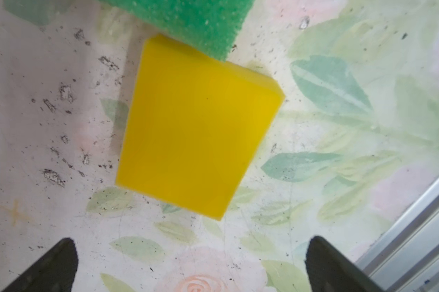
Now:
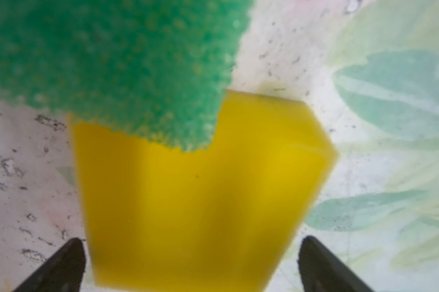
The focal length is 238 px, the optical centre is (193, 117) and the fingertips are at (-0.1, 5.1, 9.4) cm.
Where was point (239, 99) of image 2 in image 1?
[235, 67]
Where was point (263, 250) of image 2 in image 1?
[232, 167]
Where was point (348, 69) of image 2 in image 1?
[299, 62]
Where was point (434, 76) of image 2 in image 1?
[344, 74]
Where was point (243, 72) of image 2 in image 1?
[240, 52]
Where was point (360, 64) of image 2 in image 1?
[305, 60]
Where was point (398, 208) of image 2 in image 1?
[323, 167]
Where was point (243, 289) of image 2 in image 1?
[215, 202]
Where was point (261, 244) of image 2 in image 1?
[232, 161]
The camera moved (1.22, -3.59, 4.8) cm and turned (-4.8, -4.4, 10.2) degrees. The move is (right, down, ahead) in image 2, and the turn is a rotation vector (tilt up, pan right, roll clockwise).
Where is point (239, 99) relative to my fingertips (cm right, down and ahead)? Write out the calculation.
In image 1: (235, 67)
Lens distortion: small, but non-square pixels can throw off triangulation
Estimated depth ≈ 7.8 cm
Right of the camera = (x - centre x) * depth / focal length = (239 - 193) * 7.8 / 238 = 1.5 cm
Down from the camera = (y - centre y) * depth / focal length = (99 - 117) * 7.8 / 238 = -0.6 cm
Offset = (right, down, depth) - fingertips = (1.5, -0.6, 7.8) - (-0.1, 5.1, 9.4) = (1.6, -5.7, -1.6) cm
Between the fingers? no
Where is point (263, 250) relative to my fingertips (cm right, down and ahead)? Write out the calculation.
In image 1: (232, 167)
Lens distortion: small
Without the rotation = (232, 167) rotated by (4.8, 4.4, -10.2) degrees = (257, 138)
Parallax in y = 138 - 250 = -112 px
Pixels from centre = 138 - 117 = 21 px
Depth = (focal length * move down - pixels from centre * move ahead) / parallax = (238 * (-3.59) - 21 * 4.8) / (-112) = (-854.42 - 100.8) / (-112) = -955.22 / (-112) = 8.5 cm
Right of the camera ≈ 2.5 cm
Down from the camera ≈ 4.5 cm
Offset = (right, down, depth) - fingertips = (2.5, 4.5, 8.5) - (-0.1, 5.1, 9.4) = (2.6, -0.6, -0.9) cm
Between the fingers? maybe
